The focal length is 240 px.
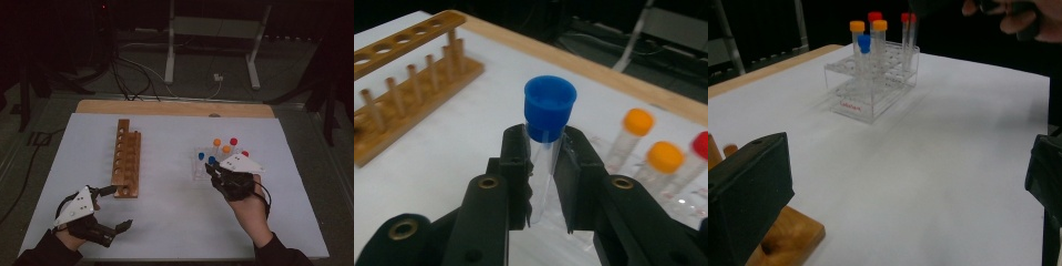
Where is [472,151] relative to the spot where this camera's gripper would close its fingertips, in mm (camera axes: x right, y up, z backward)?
(-74, -14, -180)

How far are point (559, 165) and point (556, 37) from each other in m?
1.811

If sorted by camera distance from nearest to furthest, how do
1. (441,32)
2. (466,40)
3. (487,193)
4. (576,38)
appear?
1. (487,193)
2. (441,32)
3. (466,40)
4. (576,38)

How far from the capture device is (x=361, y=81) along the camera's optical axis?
353 mm

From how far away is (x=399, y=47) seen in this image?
0.276 meters

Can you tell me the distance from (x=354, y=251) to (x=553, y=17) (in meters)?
1.696

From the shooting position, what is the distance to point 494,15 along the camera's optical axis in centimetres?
150.0

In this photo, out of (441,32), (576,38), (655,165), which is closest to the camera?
(655,165)

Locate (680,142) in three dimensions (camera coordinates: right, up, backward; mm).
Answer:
(210, -13, -348)

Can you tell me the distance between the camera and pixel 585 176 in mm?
77

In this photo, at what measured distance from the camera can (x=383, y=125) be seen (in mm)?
269

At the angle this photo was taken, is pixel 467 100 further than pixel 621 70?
No

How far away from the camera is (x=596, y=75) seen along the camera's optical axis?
479 millimetres

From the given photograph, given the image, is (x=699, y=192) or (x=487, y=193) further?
(x=699, y=192)

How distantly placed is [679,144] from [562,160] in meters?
0.321

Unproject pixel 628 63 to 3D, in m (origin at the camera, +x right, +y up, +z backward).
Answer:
(0.681, 0.483, -1.714)

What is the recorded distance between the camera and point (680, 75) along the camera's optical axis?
168.9 centimetres

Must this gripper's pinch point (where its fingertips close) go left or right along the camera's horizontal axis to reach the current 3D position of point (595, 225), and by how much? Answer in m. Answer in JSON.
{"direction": "right", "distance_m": 0.019}

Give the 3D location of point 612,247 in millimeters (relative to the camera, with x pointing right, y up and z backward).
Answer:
(23, -32, -69)

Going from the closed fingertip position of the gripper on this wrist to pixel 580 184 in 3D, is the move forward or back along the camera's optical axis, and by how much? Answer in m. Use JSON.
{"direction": "back", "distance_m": 0.035}

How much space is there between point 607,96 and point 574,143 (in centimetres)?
33.5

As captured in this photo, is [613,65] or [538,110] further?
[613,65]

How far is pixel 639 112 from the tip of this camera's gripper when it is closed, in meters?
0.112

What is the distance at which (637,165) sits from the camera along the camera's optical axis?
218 mm

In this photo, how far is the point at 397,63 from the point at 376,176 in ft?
0.740

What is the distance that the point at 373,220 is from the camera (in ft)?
0.726

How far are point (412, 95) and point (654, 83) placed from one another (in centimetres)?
160.3
